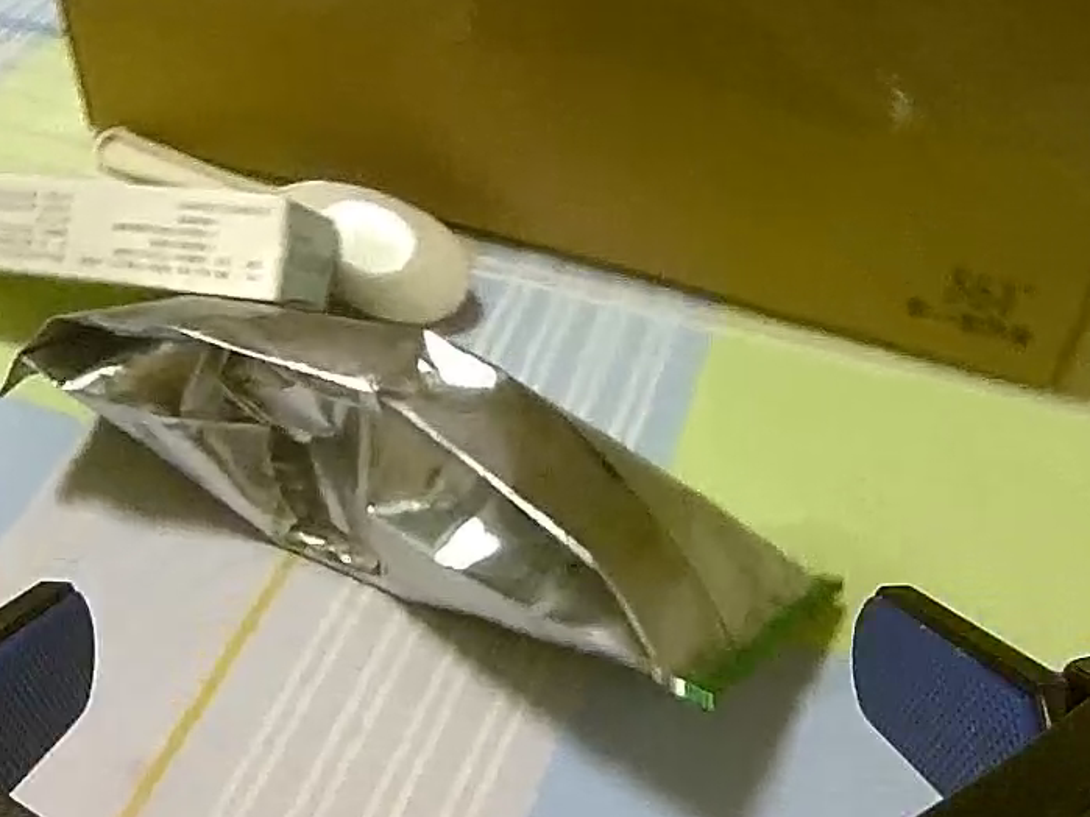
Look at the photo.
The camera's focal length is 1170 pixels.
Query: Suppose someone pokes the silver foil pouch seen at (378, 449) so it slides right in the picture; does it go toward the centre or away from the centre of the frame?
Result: Toward the centre.
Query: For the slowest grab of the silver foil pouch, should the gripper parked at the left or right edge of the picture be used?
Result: Right.
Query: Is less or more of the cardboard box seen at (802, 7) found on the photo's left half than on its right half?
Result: Less.
